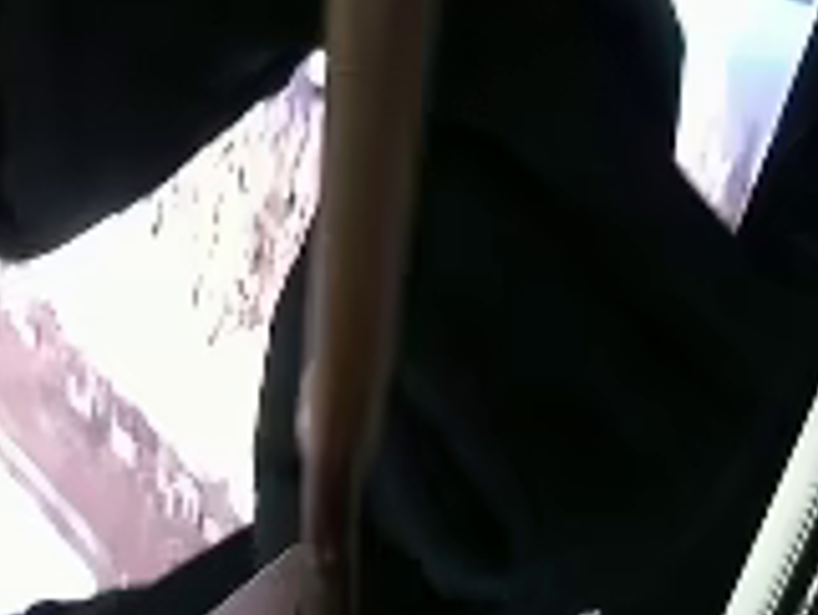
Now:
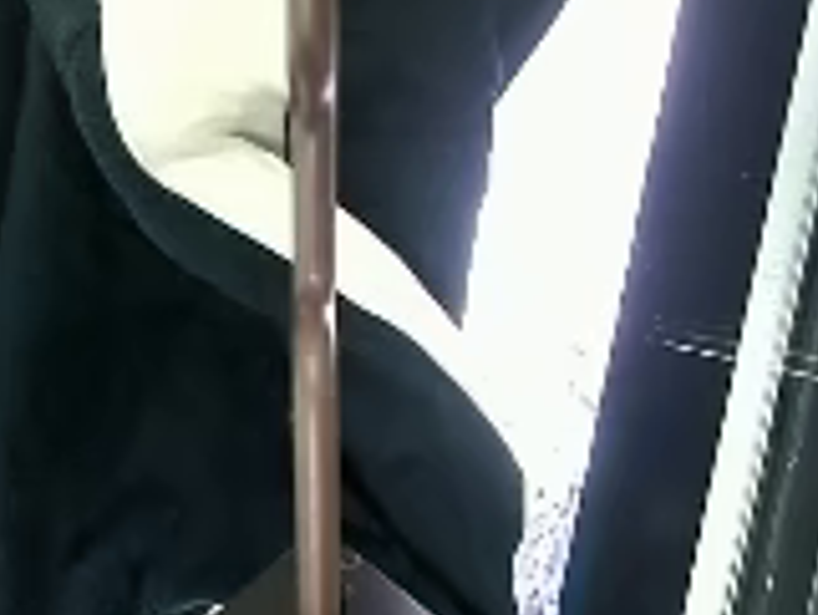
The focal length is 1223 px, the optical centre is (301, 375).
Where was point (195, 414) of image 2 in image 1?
out of view
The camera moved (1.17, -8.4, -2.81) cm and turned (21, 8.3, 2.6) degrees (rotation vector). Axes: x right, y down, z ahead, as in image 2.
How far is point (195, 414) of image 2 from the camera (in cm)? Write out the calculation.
Match in image 1: out of view, so can't triangulate
Depth ≈ 26.1 cm
